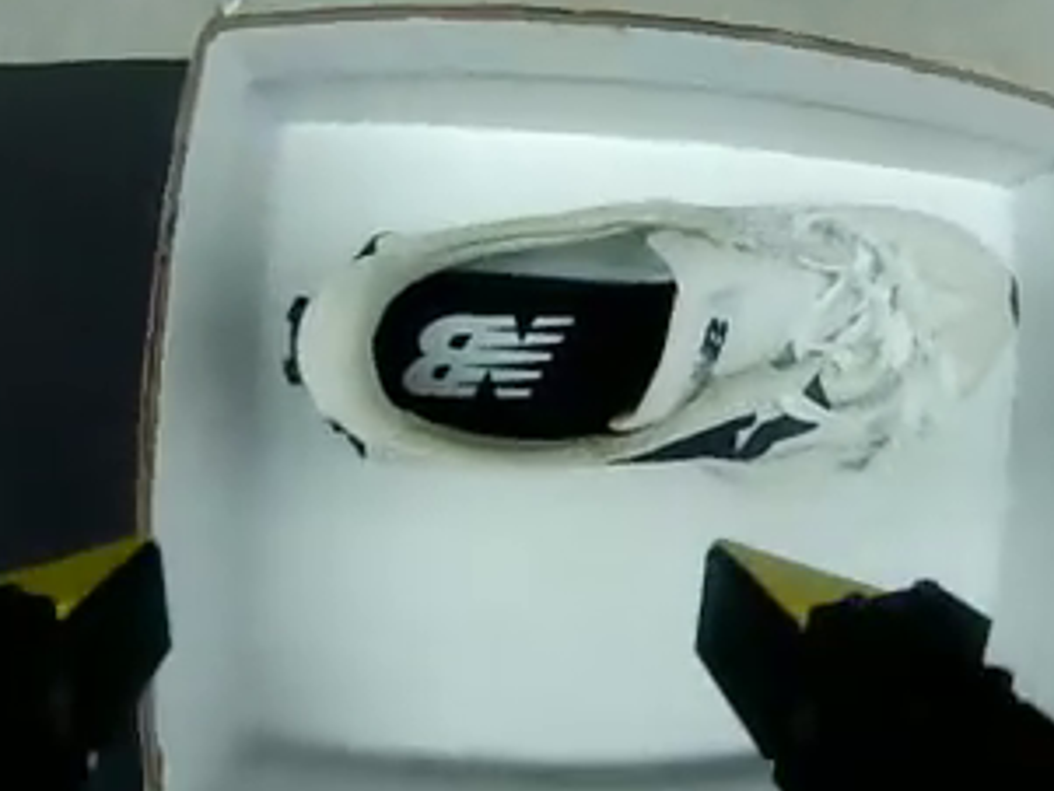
Vertical direction only, in the image: which way is the shoe from the white shoebox, up or down?
Up.

Is the shoe narrow enough to grasp if the fingers open to 20 cm?
Yes.

